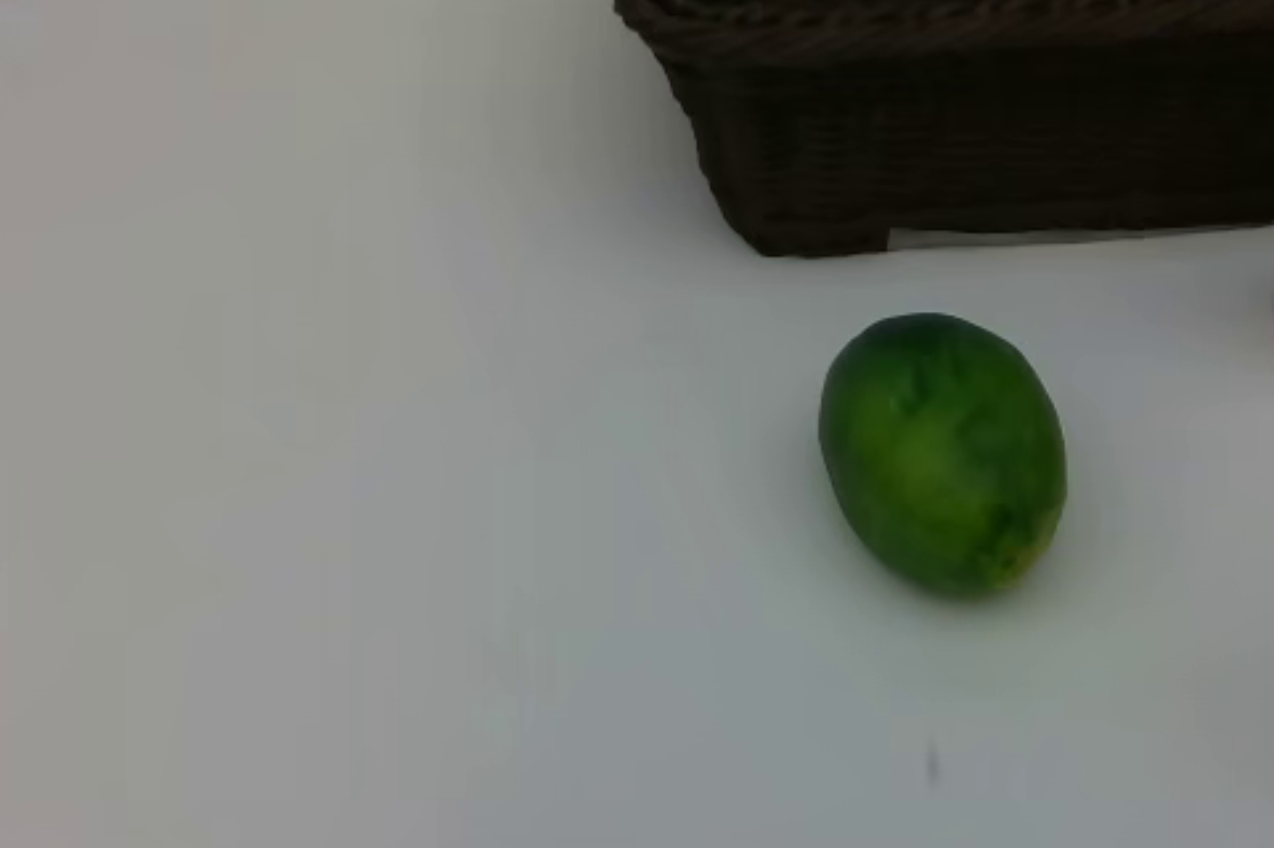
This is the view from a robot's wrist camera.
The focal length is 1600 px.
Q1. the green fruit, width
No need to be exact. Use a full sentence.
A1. From the image, the width of the green fruit is estimated at 64 millimetres.

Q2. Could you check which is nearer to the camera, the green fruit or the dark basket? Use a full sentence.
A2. Out of the green fruit and the dark basket, closest to the camera is the green fruit.

